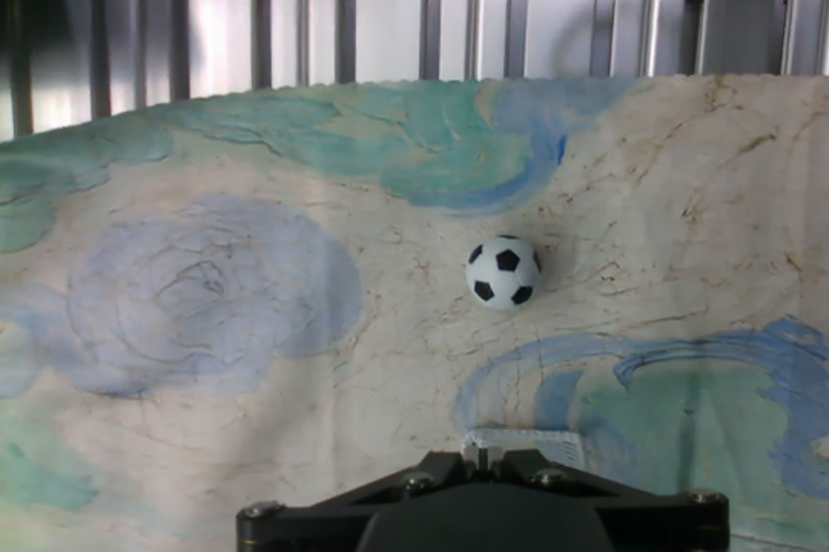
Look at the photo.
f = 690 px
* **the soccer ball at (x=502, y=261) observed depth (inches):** 12
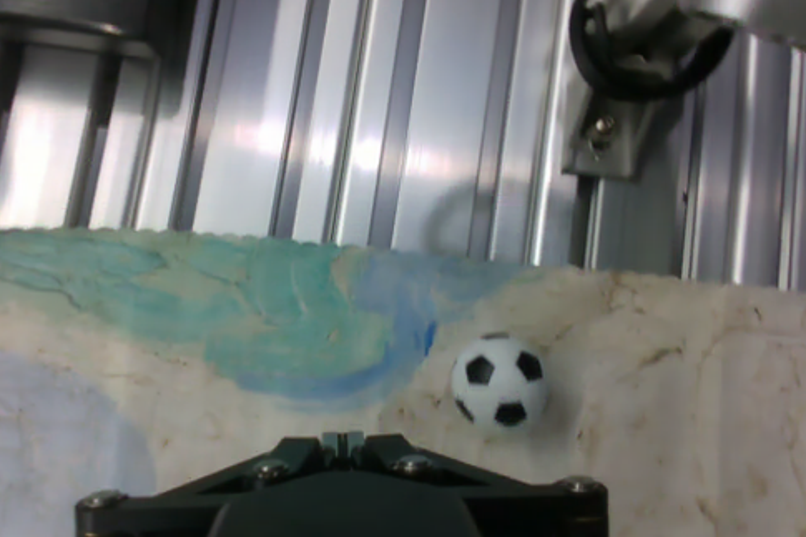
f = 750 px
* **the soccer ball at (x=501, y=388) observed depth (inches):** 10
